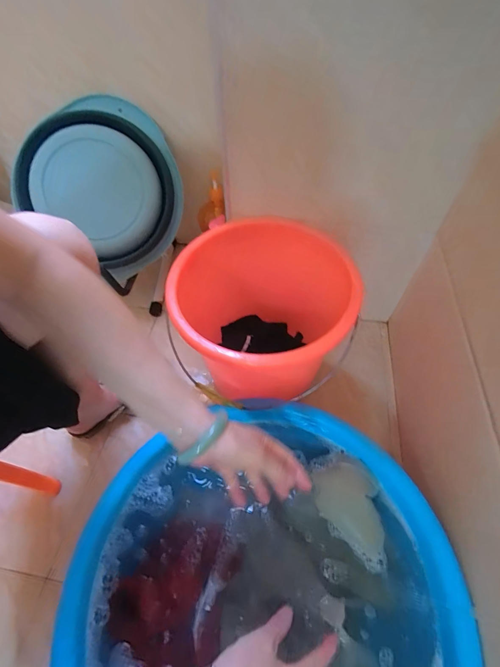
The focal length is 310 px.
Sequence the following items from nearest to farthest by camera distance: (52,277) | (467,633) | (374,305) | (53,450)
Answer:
(52,277), (467,633), (53,450), (374,305)

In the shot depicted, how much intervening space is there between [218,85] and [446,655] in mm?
858

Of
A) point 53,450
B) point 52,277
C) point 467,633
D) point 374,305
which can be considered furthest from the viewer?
point 374,305

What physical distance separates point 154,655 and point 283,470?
27.9 centimetres

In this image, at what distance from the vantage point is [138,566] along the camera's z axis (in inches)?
16.88

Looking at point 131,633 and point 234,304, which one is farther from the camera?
point 234,304

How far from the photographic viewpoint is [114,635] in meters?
0.390

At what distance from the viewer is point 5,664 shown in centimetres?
48.2

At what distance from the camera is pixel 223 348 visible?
442 mm

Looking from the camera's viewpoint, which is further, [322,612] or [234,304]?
[234,304]

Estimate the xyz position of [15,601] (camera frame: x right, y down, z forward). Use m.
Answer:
(-0.393, 0.449, 0.527)

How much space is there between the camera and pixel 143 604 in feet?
1.333

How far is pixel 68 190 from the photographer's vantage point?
705 millimetres

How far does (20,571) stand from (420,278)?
94.2 centimetres

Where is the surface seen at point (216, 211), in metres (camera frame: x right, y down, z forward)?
(-0.085, -0.309, 0.795)

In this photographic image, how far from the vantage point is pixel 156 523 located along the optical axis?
0.458m

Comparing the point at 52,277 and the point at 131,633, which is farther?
the point at 131,633

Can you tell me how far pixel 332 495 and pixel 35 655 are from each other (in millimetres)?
524

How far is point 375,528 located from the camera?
44.3cm

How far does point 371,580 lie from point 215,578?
0.716ft

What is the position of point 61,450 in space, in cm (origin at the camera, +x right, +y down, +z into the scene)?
(-39.1, 24.3, 65.2)

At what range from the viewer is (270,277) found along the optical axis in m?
0.657

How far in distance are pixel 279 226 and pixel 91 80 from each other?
22.28 inches
